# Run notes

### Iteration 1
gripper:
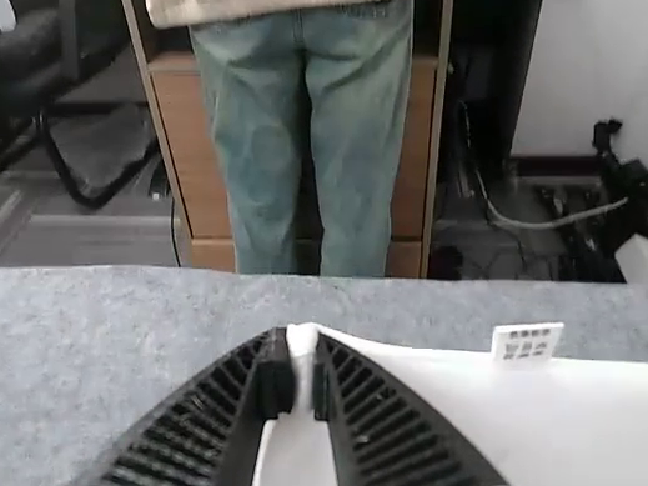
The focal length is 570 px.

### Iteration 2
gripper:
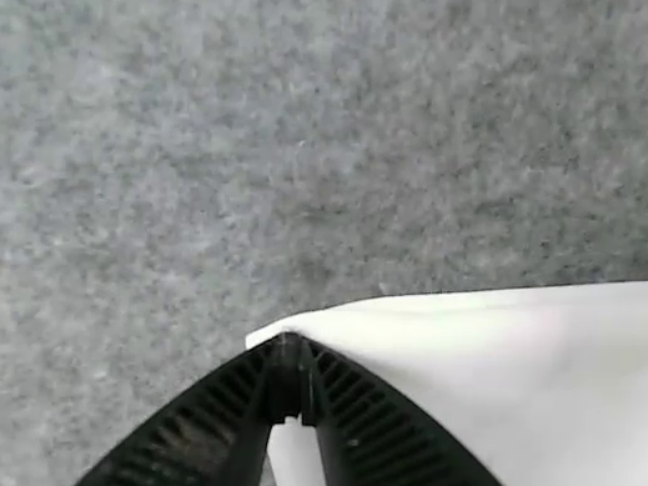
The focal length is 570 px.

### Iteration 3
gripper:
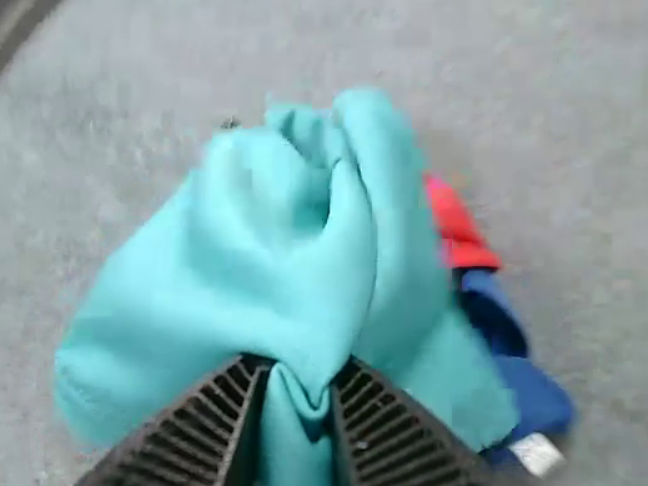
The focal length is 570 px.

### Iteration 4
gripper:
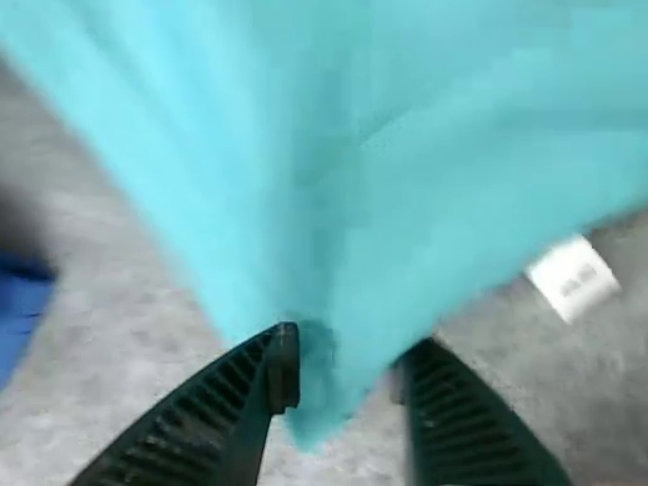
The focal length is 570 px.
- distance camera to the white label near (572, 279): 0.13 m
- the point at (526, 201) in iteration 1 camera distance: 1.73 m
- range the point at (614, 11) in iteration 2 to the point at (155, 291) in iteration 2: 0.11 m
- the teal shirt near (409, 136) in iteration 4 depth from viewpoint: 0.12 m
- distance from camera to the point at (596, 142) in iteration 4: 0.12 m
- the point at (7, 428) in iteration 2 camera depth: 0.13 m
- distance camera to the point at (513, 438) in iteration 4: 0.09 m
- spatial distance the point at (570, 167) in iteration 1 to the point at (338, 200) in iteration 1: 1.14 m
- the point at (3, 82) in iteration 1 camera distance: 1.58 m
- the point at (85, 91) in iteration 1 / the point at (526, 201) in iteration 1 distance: 1.57 m
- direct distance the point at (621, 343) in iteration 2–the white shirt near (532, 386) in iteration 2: 0.02 m
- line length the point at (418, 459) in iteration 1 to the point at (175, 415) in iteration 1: 0.04 m
